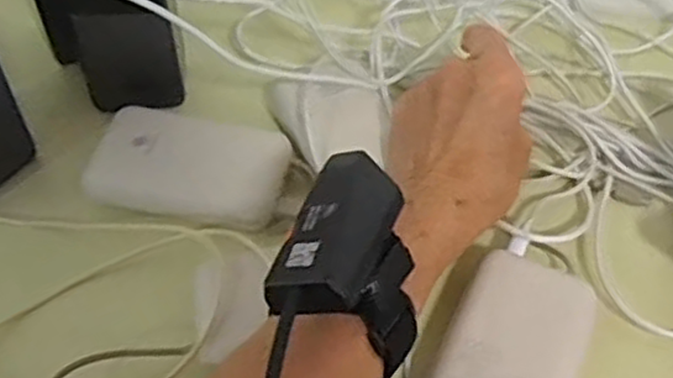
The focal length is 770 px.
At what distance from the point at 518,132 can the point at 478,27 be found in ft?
0.281

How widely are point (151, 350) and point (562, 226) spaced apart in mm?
229

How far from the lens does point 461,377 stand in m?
0.343

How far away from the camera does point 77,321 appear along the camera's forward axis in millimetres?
393

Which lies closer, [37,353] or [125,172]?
[37,353]

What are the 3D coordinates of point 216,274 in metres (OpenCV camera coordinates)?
(-0.056, 0.041, 0.376)

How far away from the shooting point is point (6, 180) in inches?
17.70

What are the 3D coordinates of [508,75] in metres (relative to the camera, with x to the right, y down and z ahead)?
(0.089, -0.058, 0.391)

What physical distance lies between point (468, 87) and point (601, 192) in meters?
0.119

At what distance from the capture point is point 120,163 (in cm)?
43.2

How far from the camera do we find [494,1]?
0.543 m

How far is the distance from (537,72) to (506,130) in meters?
0.150

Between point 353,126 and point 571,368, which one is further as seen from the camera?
point 353,126

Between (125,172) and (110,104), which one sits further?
(110,104)

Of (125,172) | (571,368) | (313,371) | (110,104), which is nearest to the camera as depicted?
(313,371)

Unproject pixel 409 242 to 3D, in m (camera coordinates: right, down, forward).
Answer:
(0.033, 0.024, 0.345)

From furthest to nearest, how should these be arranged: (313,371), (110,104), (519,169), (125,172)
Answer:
1. (110,104)
2. (125,172)
3. (519,169)
4. (313,371)

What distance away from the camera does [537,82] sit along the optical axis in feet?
1.688

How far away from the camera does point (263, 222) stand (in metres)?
0.415

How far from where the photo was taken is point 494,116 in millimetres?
380

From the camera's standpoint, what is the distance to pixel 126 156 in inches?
17.09

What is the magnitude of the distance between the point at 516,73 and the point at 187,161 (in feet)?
0.602

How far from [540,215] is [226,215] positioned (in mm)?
176
